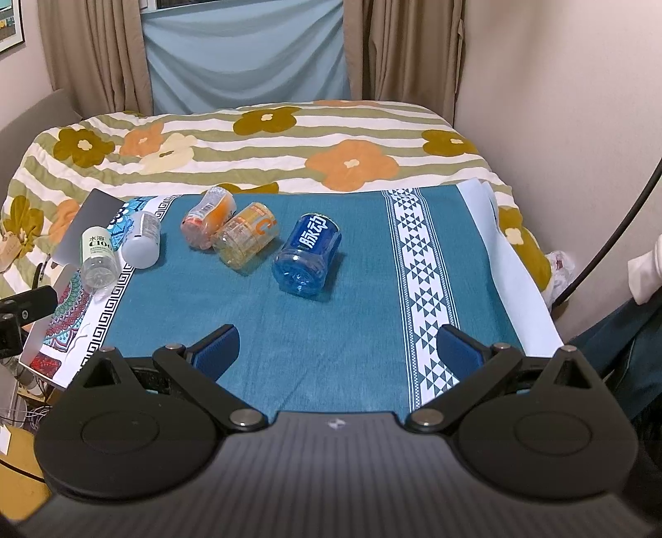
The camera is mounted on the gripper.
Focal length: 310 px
How long is the blue cup at (307, 259) in actual size? 10.4cm
Identify the one closer to the camera: the orange cup at (209, 224) or the blue cup at (307, 259). the blue cup
How wide is the blue cup at (307, 259) from the gripper's point of view? 6.0cm
What is the direct line distance between the orange cup at (209, 224) and the yellow cup at (246, 238)? 7.1cm
